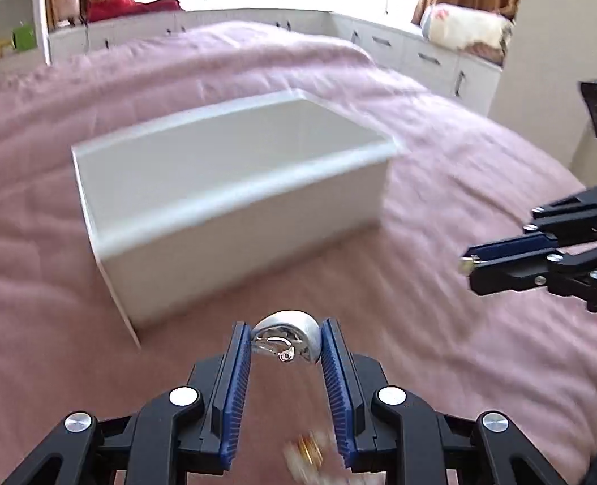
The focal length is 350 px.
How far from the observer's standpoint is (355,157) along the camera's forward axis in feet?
0.96

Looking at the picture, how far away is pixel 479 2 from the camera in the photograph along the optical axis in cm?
158.6

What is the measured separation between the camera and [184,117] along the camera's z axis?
35.0 centimetres

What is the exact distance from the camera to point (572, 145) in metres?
0.90

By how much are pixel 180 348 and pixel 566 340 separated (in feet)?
1.19

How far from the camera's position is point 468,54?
137.2 centimetres

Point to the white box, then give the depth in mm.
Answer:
[231, 205], 233 mm

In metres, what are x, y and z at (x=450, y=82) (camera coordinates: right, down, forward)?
(0.790, -0.823, 1.538)

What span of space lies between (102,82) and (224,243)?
23.85 inches

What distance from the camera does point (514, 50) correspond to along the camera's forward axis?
0.94m

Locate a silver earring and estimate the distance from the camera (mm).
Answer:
(286,340), 119 mm

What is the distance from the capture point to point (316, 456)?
0.20 meters

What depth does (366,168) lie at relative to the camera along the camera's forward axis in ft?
1.03

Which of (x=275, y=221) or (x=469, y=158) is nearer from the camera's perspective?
(x=275, y=221)

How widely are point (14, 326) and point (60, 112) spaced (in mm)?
475

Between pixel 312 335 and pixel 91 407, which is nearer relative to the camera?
pixel 312 335

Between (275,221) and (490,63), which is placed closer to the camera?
(275,221)

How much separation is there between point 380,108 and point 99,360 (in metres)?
0.65

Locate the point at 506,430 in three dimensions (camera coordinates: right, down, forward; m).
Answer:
(0.050, 0.044, 0.062)
